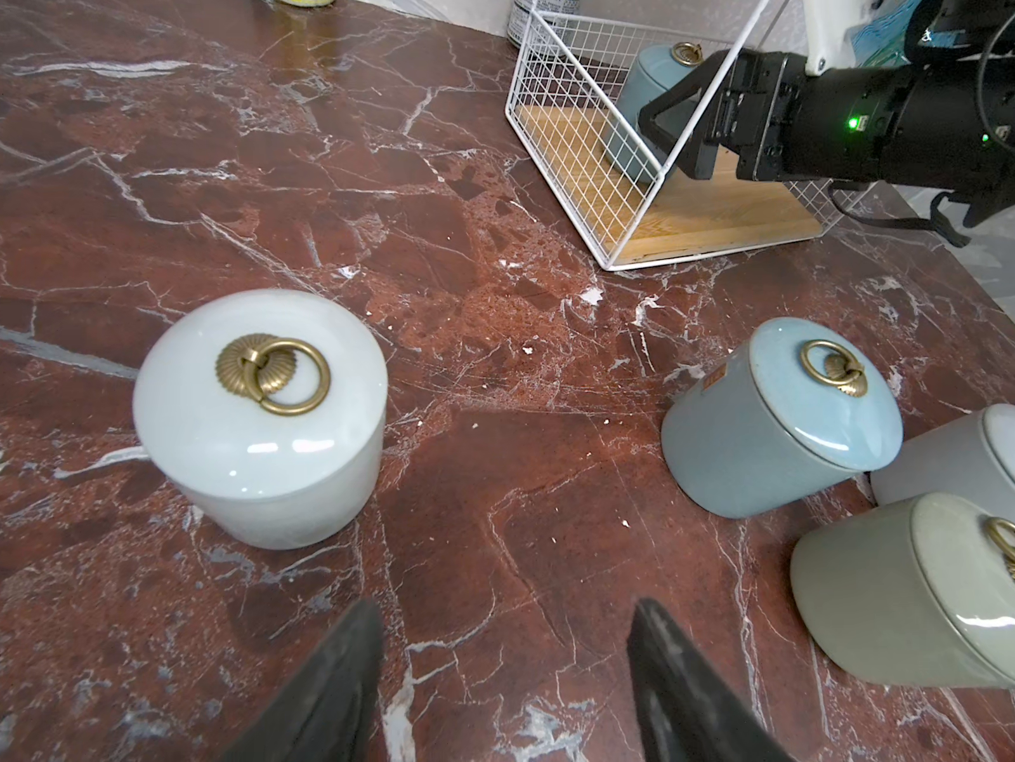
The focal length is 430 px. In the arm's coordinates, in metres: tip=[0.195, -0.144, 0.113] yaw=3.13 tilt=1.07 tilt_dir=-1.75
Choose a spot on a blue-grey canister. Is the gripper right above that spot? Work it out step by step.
Blue-grey canister: at (789, 419)
Going straight down, the gripper lands at: (432, 646)
Gap right in the picture ≈ 0.141 m
Gap up in the picture ≈ 0.080 m
Picture right, in the arm's axes = (cos(yaw), sin(yaw)) = (cos(3.13), sin(3.13)) = (-1.000, 0.012)
Picture up, in the arm's axes = (-sin(yaw), cos(yaw)) = (-0.012, -1.000)
Move = gap right × picture right + gap up × picture up = 0.141 × (-1.000, 0.012) + 0.080 × (-0.012, -1.000) = (-0.142, -0.078) m
Goal = tip + move = (0.195, -0.144) + (-0.142, -0.078) = (0.053, -0.222) m
Distance to move = √((-0.142)² + (-0.078)²) = 0.162 m
Lined up (within 0.02 m)? 0.162 ≥ 0.02, so no
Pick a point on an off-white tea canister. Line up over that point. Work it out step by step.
Off-white tea canister: at (1005, 458)
Going straight down, the gripper lands at: (432, 646)
Gap right in the picture ≈ 0.296 m
Gap up in the picture ≈ 0.082 m
Picture right, in the arm's axes = (cos(yaw), sin(yaw)) = (cos(3.13), sin(3.13)) = (-1.000, 0.012)
Picture up, in the arm's axes = (-sin(yaw), cos(yaw)) = (-0.012, -1.000)
Move = gap right × picture right + gap up × picture up = 0.296 × (-1.000, 0.012) + 0.082 × (-0.012, -1.000) = (-0.297, -0.078) m
Goal = tip + move = (0.195, -0.144) + (-0.297, -0.078) = (-0.102, -0.222) m
Distance to move = √((-0.297)² + (-0.078)²) = 0.307 m
Already lined up (within 0.02 m)? 0.307 ≥ 0.02, so no
